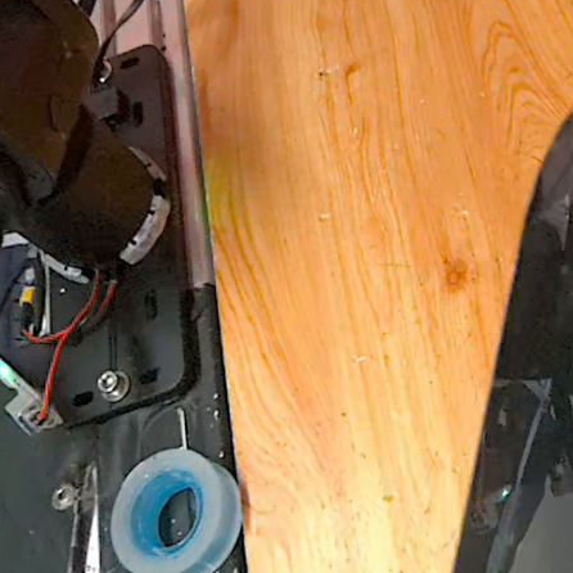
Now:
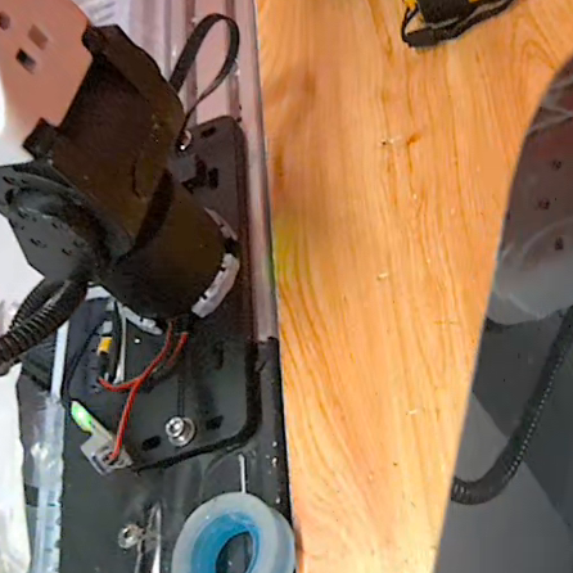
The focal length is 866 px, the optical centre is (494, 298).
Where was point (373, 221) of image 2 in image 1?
[311, 158]
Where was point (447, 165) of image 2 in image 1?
[389, 96]
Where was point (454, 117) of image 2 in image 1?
[395, 45]
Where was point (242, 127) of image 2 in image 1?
[166, 57]
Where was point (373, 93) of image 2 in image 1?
[307, 19]
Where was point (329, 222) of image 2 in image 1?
[264, 160]
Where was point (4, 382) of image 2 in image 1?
out of view
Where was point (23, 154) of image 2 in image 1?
out of view
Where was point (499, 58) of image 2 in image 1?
out of view
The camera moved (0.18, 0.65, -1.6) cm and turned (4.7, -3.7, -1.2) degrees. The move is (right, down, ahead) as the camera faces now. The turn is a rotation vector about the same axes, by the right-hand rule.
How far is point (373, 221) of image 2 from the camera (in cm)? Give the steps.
In image 1: (311, 158)
Lens distortion: small, but non-square pixels can throw off triangulation
Estimated depth ≈ 46.5 cm
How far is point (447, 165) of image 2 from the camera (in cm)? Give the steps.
In image 1: (389, 96)
Lens distortion: small, but non-square pixels can throw off triangulation
Estimated depth ≈ 46.9 cm
